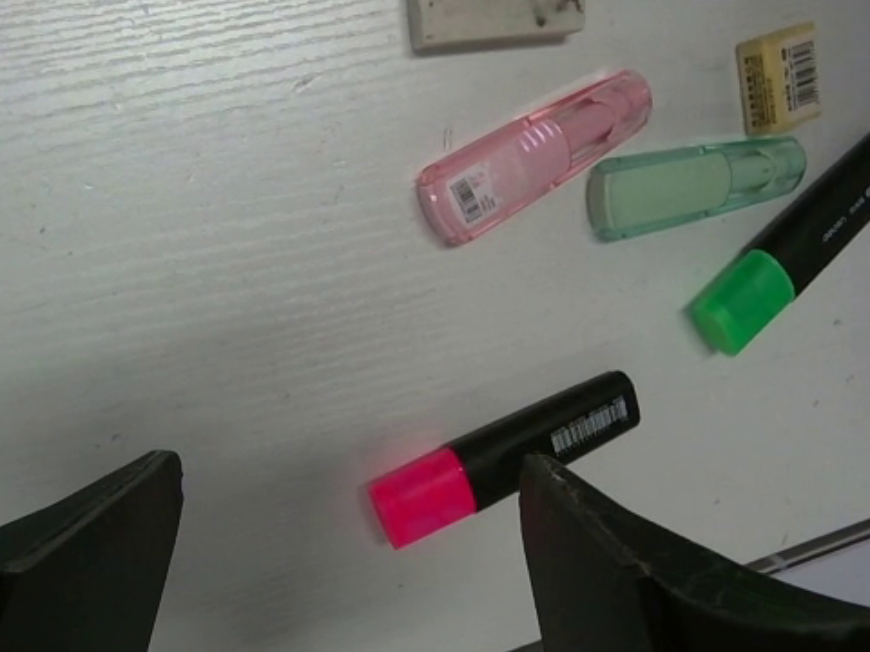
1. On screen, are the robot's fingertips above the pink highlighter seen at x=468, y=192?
No.
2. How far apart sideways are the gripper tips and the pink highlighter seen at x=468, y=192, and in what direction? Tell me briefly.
Looks like 0.035 m right.
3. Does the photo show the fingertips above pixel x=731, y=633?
Yes.
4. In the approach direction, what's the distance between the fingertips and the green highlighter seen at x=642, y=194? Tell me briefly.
Close to 0.123 m.
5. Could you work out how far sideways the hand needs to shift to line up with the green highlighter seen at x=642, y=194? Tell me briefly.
0.096 m right, roughly.
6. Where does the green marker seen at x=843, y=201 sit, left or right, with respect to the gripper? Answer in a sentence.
The answer is right.
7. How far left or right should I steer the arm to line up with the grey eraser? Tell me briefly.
0.033 m right, roughly.
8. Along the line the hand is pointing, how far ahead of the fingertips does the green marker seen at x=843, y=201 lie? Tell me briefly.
About 0.140 m.
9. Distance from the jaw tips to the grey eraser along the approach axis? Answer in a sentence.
The grey eraser is 0.140 m ahead.
